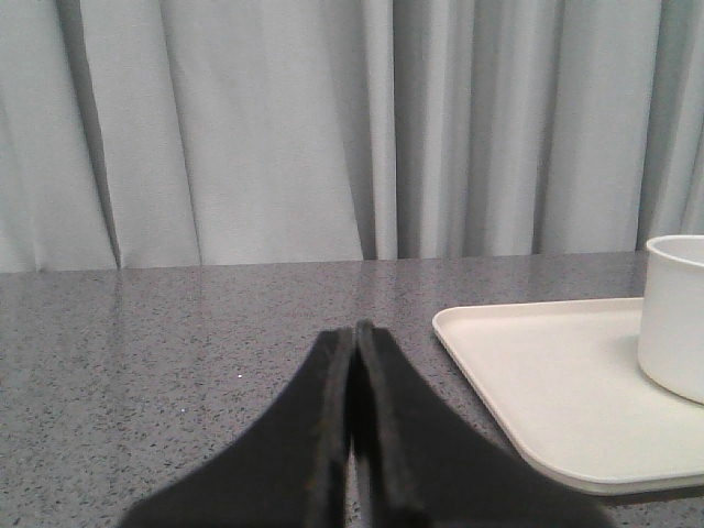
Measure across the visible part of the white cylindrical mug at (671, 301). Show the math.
Physical span ≈ 10.4 cm
Edges: (671, 235), (671, 391)
Apparent span = 391 - 235 = 156 px
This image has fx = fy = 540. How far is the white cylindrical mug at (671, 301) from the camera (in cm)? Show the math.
Depth = focal length * physical span / apparent span = 540 * 10.4 / 156 = 36.0 cm
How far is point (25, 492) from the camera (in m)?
0.259
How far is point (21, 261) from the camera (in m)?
0.603
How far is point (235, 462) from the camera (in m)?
0.067
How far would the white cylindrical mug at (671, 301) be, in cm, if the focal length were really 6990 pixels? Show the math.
Depth = focal length * physical span / apparent span = 6990 * 10.4 / 156 = 466.0 cm
